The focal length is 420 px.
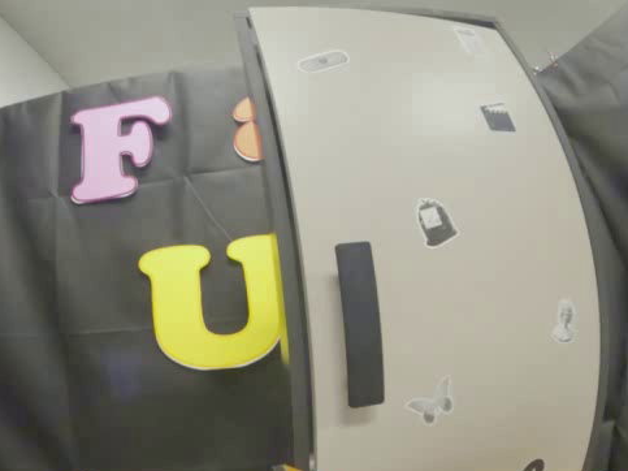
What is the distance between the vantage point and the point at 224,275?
0.34 m

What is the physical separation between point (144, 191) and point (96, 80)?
2.771ft

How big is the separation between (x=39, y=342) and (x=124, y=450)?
0.431 feet

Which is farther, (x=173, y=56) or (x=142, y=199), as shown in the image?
(x=173, y=56)

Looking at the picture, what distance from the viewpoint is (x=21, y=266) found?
0.997 ft

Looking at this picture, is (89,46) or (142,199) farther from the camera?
(89,46)

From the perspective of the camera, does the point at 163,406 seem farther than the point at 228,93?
No

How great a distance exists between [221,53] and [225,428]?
40.64 inches

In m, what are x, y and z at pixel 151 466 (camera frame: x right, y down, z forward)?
(-0.122, 0.219, 0.277)

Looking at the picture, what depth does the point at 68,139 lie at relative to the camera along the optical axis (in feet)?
1.17

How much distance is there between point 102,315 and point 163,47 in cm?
89.5

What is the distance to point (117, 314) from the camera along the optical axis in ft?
1.02

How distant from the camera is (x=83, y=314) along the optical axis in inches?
12.00

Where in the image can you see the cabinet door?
[445, 271]

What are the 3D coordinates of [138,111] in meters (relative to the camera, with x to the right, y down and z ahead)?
(-0.167, -0.147, 0.376)

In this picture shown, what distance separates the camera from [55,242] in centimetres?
32.1

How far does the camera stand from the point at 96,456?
0.881 feet

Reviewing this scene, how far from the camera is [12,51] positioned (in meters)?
0.61
